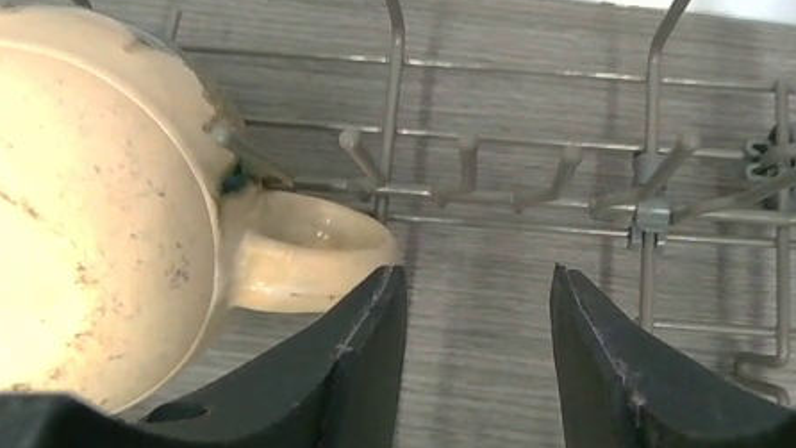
**Question:** whats the distance to the mug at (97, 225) from the gripper fingers
Use meters. A rough figure will do.
**Answer:** 0.08

